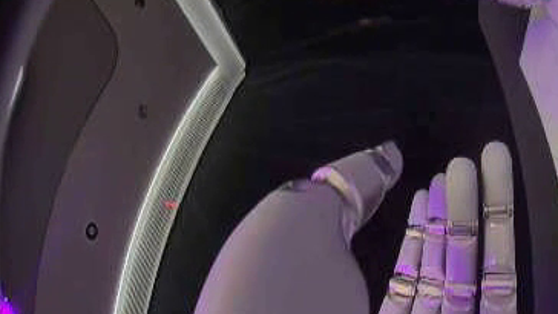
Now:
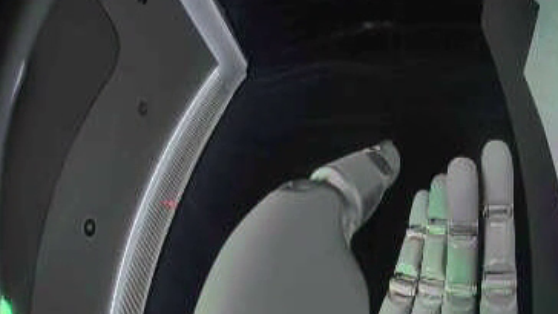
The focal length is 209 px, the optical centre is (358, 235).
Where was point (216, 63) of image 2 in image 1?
[215, 64]
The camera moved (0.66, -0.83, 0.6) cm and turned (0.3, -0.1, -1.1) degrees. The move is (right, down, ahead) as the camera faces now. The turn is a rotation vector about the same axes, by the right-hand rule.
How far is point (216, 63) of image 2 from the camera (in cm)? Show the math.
In image 1: (215, 64)
Lens distortion: too large to triangulate
Depth by eye: about 110.8 cm
